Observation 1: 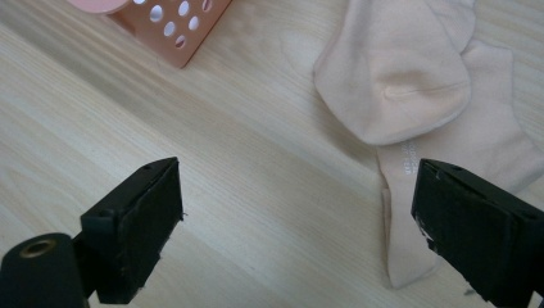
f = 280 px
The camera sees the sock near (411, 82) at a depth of 0.179 m.
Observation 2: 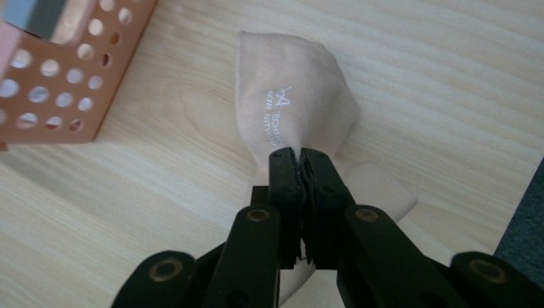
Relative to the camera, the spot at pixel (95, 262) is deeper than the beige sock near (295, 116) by 0.077 m.
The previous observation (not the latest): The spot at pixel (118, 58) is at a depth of 0.213 m.
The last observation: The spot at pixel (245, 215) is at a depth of 0.074 m.
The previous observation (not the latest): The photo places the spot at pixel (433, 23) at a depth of 0.179 m.
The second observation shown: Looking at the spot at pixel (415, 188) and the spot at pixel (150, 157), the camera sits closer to the spot at pixel (415, 188).
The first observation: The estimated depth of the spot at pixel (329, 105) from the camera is 0.186 m.
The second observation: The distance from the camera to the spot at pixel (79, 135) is 0.182 m.
